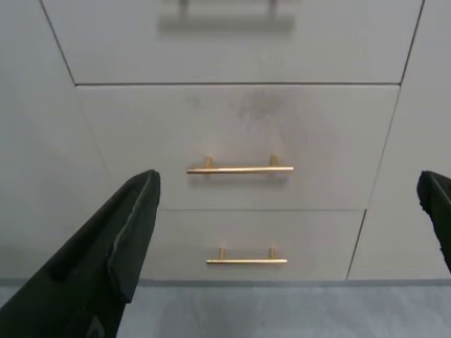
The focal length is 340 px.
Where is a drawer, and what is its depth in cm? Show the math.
Pixel: (138, 41)
Edges: (60, 41), (410, 41)
Size in pixels = 410 - 60 = 350 px
True size: about 38.0 cm
Depth = focal length * true size / size in pixels = 340 * 38.0 / 350 = 36.9 cm
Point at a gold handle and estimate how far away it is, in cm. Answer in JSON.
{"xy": [273, 261], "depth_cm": 60.6}
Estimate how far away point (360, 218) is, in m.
0.56
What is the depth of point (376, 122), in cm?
43.7
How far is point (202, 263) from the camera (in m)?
0.64
